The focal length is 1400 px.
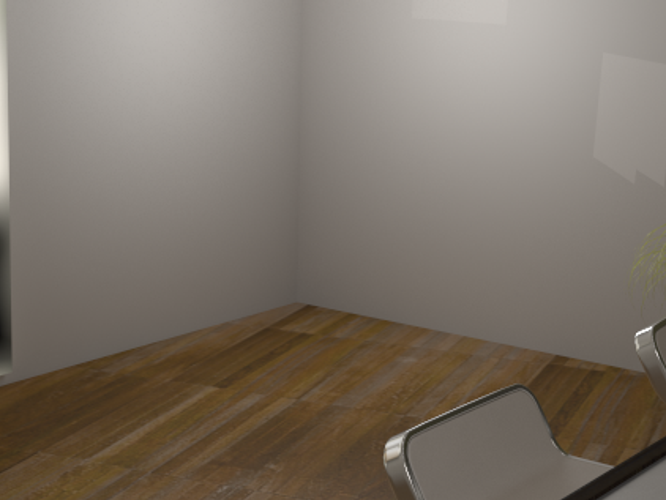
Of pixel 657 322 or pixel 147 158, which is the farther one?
pixel 147 158

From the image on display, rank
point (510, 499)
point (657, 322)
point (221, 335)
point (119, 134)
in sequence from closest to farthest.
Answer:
1. point (510, 499)
2. point (657, 322)
3. point (119, 134)
4. point (221, 335)

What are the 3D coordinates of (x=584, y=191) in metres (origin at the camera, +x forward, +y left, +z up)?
(5.51, -0.99, 0.23)

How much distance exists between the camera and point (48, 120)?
5.09m

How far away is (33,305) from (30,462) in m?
0.97

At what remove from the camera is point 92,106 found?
207 inches

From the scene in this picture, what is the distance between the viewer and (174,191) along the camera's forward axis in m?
5.69

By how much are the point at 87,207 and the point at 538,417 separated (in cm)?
328

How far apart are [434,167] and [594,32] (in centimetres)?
92

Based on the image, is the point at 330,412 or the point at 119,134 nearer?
the point at 330,412

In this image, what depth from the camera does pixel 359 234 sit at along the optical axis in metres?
6.20

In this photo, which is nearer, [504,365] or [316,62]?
[504,365]

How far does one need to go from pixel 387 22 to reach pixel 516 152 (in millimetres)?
817

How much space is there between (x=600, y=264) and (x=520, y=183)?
464 mm

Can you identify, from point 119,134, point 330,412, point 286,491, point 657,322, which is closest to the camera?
point 657,322

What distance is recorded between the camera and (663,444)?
3.90 ft

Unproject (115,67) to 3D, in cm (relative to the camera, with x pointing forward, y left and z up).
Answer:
(533, 83, 70)

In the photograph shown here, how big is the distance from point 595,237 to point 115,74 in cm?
197

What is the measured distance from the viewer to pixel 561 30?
5464mm

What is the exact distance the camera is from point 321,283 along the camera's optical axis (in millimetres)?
6365

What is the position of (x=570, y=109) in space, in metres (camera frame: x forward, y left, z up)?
(5.49, -0.93, 0.55)

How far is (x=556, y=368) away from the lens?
18.0 ft

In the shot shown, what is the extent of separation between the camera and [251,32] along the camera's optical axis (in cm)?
594
